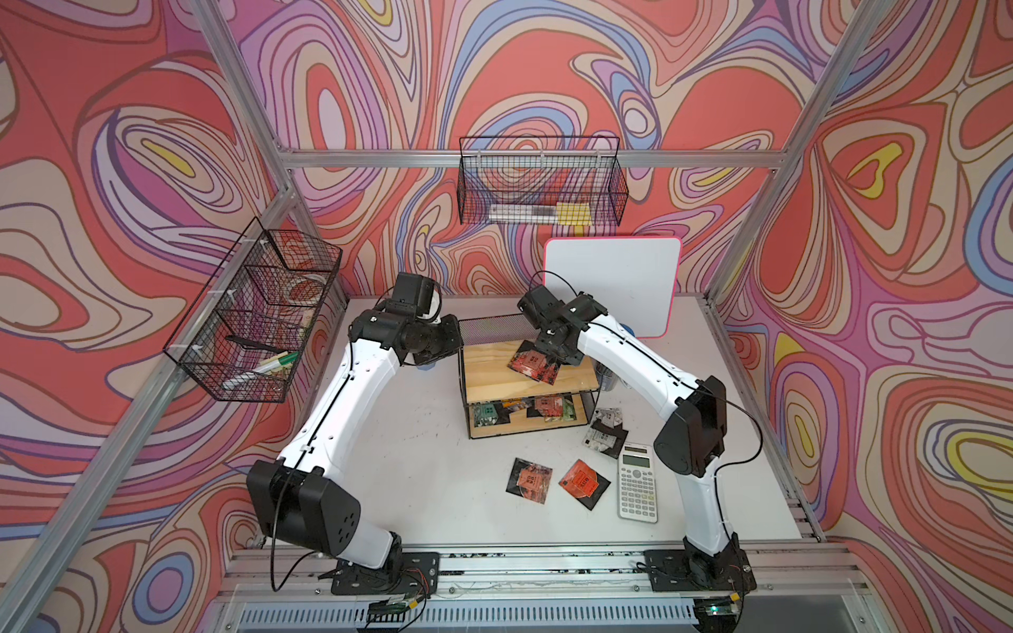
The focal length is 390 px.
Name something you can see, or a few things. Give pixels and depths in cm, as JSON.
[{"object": "white patterned tea bag", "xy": [606, 433], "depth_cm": 92.2}, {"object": "yellow sticky notes", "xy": [567, 210], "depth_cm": 92.4}, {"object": "black wire two-tier shelf", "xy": [500, 397], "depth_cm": 80.3}, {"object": "green tea bag lower shelf", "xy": [485, 414], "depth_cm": 94.6}]
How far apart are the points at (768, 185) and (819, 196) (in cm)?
14.9
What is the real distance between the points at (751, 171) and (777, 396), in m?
0.57
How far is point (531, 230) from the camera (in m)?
1.09
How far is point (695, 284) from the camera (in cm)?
124.7
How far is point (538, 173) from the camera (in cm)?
97.2
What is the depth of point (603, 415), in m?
0.94
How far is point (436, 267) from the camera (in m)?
1.18
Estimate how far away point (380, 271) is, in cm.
119.0
